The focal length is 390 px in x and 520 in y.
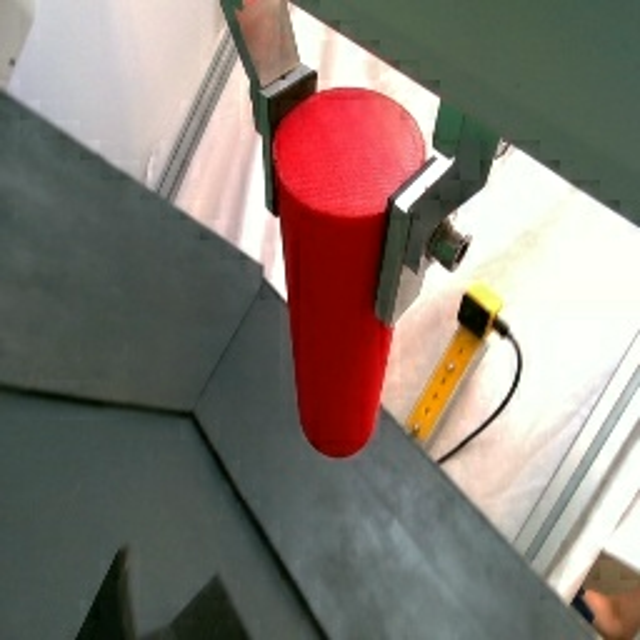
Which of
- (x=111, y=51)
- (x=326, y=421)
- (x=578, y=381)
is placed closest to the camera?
(x=326, y=421)

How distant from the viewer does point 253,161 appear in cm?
89.6

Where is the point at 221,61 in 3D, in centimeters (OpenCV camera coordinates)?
(-22.9, -49.3, 97.7)

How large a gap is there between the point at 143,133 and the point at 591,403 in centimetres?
101.4

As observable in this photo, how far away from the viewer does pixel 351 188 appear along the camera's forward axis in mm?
114

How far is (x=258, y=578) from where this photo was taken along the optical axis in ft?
1.265

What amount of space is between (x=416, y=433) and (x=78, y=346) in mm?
430

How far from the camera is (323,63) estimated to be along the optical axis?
2.758 ft

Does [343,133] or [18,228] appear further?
[18,228]

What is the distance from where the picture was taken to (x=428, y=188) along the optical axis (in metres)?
0.103

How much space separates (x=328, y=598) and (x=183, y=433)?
0.226 meters

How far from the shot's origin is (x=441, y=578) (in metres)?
0.405

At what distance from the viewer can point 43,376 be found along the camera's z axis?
36.7 centimetres

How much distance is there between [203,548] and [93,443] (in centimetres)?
13.0

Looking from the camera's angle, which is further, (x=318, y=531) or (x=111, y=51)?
(x=111, y=51)

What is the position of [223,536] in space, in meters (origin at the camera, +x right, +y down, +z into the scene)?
(-0.091, 0.164, 0.398)

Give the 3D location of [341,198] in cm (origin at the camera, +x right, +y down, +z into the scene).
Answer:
(0.8, -2.7, 11.3)

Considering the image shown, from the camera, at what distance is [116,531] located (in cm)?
31.8

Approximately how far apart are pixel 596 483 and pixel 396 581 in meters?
0.248

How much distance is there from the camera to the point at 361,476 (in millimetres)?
470

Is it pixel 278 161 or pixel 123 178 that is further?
pixel 123 178

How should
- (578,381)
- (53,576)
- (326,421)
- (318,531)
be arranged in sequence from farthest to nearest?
(578,381) → (318,531) → (53,576) → (326,421)

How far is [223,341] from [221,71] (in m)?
0.639
